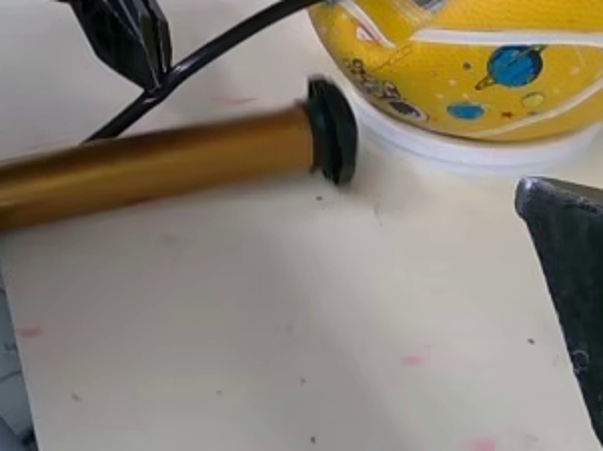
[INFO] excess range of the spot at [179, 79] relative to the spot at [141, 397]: 7 cm
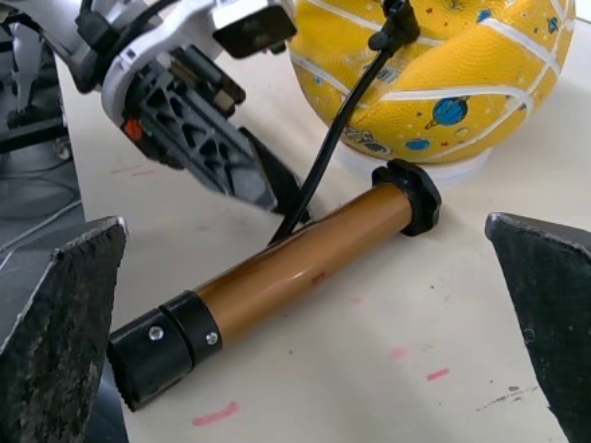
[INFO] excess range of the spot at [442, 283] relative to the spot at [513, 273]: 19 cm
